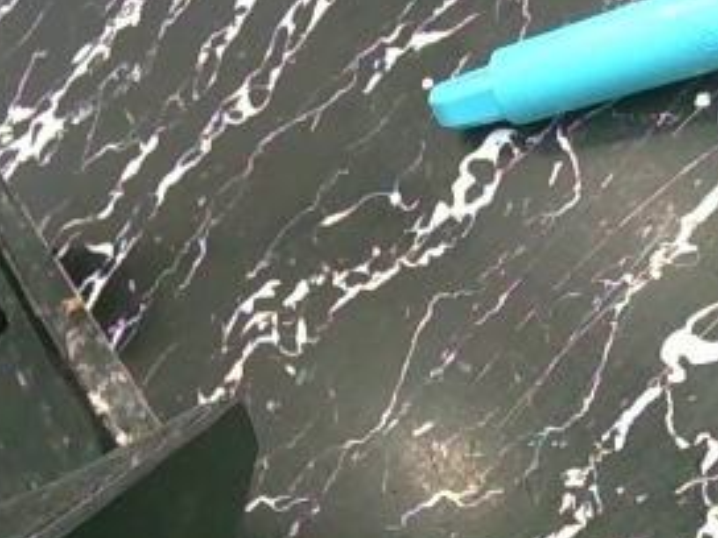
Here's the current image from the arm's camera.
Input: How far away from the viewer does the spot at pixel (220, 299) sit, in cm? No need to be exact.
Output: 50 cm
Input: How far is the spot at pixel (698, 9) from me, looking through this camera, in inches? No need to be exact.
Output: 14 in
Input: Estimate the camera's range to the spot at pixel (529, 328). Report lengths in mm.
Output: 389 mm
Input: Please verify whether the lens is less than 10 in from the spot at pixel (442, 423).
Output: no
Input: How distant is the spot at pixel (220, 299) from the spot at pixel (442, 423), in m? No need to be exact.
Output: 0.15 m
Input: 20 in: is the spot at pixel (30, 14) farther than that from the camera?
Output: yes
